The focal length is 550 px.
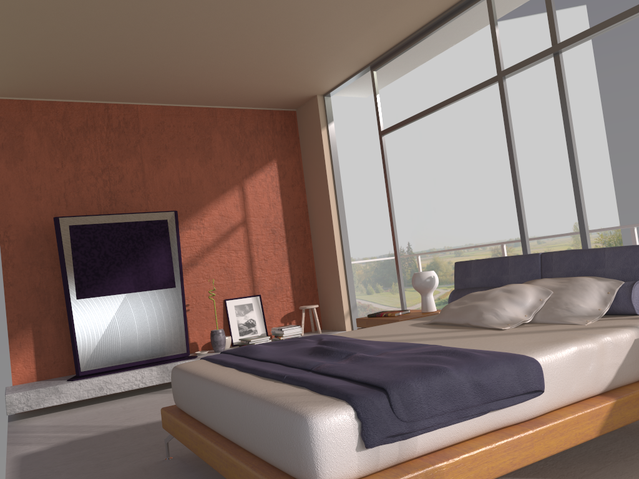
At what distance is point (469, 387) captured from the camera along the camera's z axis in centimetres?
205

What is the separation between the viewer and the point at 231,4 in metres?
4.31

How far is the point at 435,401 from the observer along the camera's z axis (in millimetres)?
1971

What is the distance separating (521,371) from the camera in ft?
7.17

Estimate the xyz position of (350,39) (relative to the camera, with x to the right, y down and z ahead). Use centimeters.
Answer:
(29, -190, 525)

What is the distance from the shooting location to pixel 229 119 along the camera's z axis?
6802mm

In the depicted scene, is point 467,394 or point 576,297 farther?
point 576,297

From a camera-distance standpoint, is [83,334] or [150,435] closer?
[150,435]

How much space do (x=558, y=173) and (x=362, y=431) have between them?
2275cm

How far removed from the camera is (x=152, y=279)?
5.72 meters

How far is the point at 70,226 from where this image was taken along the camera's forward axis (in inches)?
214

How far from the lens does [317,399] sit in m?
1.96

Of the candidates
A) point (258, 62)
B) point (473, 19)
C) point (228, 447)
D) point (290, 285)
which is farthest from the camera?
point (290, 285)

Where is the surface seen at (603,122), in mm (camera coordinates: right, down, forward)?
(11283, -4655, 22015)

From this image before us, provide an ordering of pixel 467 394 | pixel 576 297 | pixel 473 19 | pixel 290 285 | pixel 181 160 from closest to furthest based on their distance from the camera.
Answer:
pixel 467 394 < pixel 576 297 < pixel 473 19 < pixel 181 160 < pixel 290 285

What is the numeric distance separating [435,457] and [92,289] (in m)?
4.35

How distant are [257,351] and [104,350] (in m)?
2.87

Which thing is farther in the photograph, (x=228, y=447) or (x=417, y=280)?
(x=417, y=280)

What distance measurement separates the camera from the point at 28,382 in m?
5.46

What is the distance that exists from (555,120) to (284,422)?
76.3 ft

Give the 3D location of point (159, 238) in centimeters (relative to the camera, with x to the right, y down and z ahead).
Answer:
(-168, -1, 582)

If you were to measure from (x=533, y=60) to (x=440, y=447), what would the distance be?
10.5ft

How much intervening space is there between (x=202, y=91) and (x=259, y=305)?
101 inches
